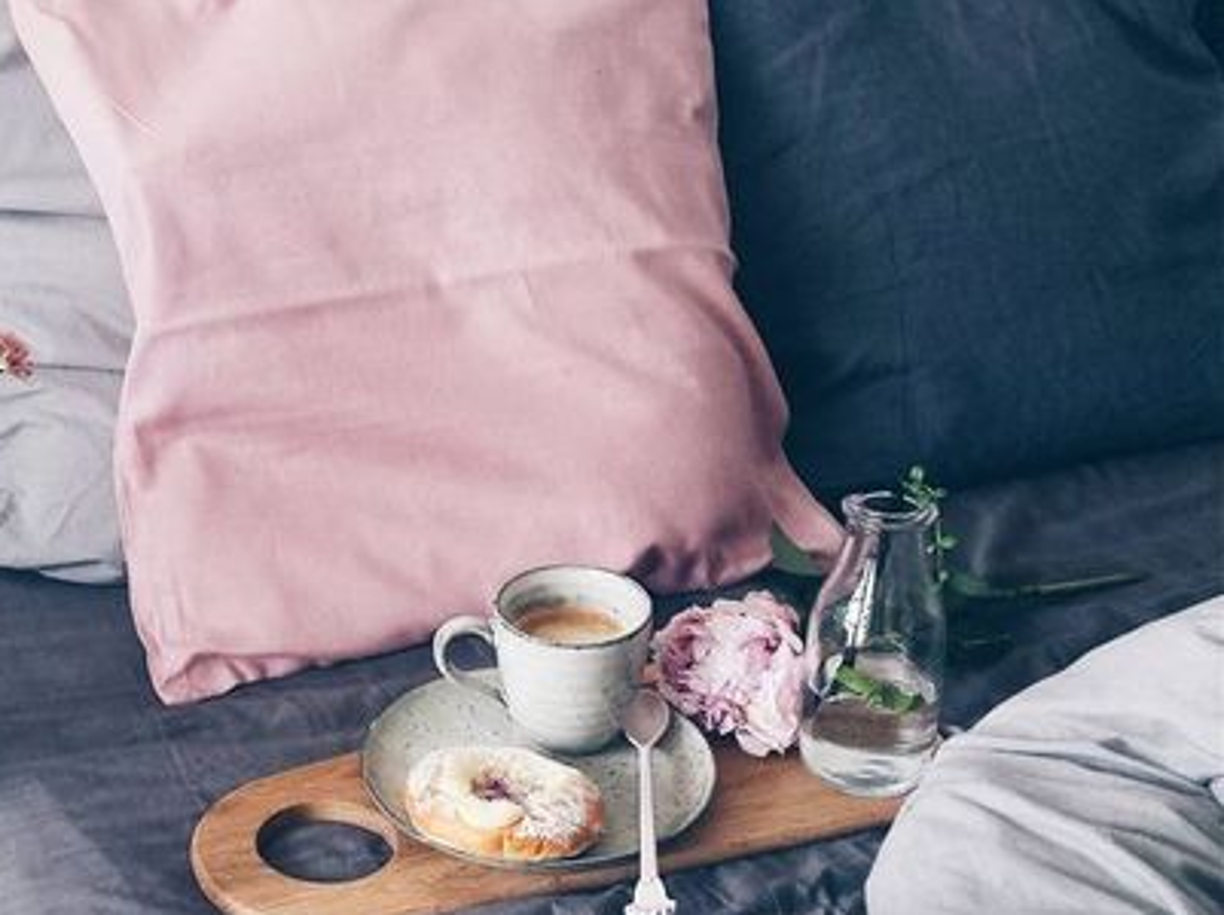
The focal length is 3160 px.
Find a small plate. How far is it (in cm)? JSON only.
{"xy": [499, 730], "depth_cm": 192.7}
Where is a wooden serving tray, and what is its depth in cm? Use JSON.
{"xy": [459, 882], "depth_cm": 181.3}
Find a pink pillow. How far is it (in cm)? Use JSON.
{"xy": [416, 291], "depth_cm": 204.3}
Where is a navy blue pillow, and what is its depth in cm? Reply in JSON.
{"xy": [969, 160], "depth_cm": 224.0}
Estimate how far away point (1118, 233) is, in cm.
227.8
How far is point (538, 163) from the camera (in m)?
2.063
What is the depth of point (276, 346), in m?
2.020
